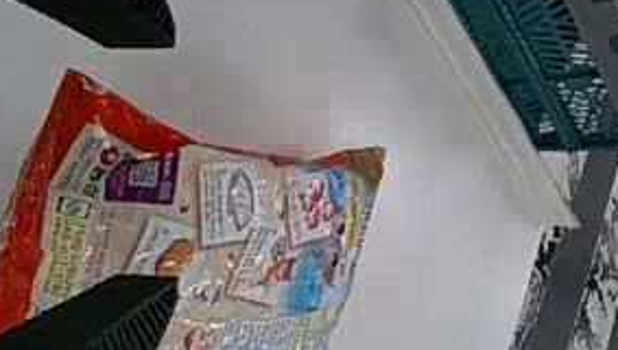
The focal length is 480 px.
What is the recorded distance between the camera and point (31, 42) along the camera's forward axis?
24.3 centimetres

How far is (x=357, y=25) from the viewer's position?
0.362 metres

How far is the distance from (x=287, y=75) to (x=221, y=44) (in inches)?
1.99

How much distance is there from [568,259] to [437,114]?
1.972 m

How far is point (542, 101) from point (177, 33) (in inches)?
12.08

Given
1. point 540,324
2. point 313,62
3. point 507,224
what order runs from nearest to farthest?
1. point 313,62
2. point 507,224
3. point 540,324

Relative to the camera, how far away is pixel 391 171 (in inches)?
15.35

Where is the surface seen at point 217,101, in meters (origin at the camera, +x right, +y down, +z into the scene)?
(-0.057, -0.046, 0.303)

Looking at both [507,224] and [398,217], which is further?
[507,224]

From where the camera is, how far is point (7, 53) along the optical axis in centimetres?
23.8

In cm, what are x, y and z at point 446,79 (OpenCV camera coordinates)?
(12.6, -8.7, 42.2)

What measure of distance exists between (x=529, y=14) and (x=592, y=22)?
49mm

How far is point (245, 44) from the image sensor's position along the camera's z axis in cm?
31.1

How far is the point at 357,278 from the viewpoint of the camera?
1.224ft

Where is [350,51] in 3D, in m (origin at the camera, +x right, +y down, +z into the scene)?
(0.032, -0.095, 0.359)

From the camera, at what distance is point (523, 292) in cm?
50.4

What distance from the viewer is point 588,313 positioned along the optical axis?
2.159 metres

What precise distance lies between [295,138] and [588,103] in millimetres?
259

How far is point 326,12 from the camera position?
0.345m

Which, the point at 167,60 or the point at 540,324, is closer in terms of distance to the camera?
the point at 167,60

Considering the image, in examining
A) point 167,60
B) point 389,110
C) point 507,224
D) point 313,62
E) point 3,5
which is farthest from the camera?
point 507,224

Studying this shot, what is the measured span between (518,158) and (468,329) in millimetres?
177

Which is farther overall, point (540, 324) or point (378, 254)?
point (540, 324)
